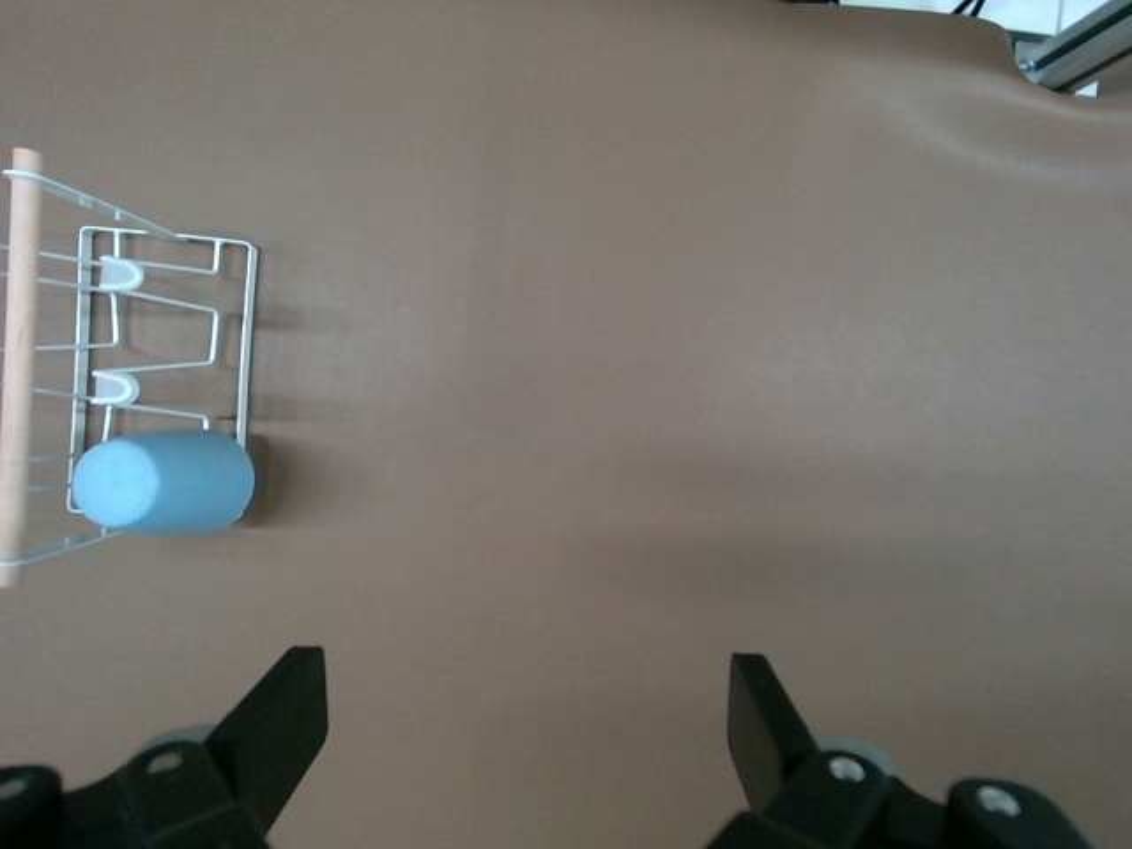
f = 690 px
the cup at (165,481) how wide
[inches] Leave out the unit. 2.6
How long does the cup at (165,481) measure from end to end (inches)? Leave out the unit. 4.5
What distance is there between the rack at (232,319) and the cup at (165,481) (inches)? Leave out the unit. 7.3
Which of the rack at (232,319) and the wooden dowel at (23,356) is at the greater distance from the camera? rack
